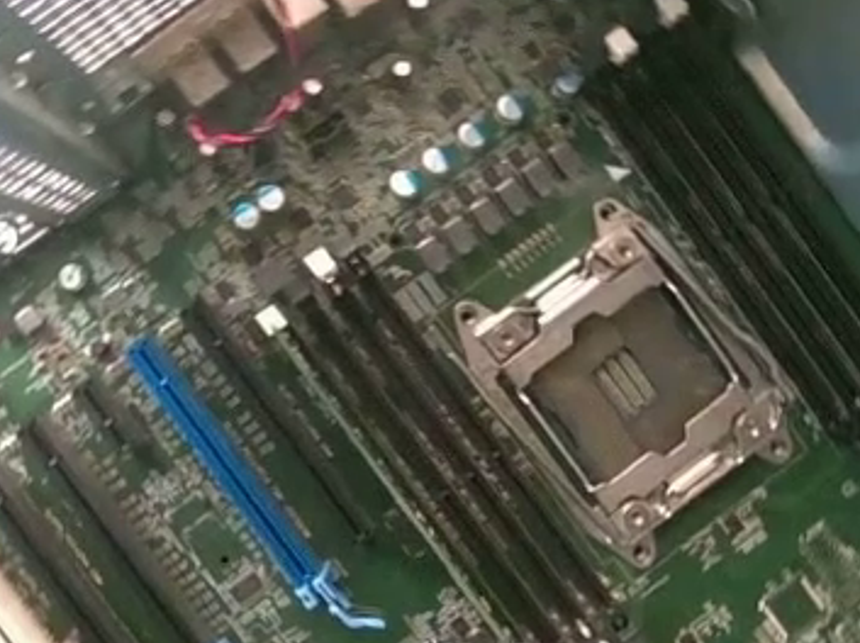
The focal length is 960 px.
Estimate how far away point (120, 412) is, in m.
0.297
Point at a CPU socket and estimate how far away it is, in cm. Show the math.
Location: (617, 368)
Edge pixels: (552, 277), (710, 484)
Size in the image = √((710 − 552)² + (484 − 277)²) = 260 px
Real size ≈ 8.4 cm
Depth = focal length × real size ÷ size in the image = 960 × 8.4 ÷ 260 = 31.0 cm
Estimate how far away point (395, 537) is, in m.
0.308
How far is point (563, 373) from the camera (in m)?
0.309
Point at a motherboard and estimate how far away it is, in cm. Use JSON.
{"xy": [503, 359], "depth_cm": 30.5}
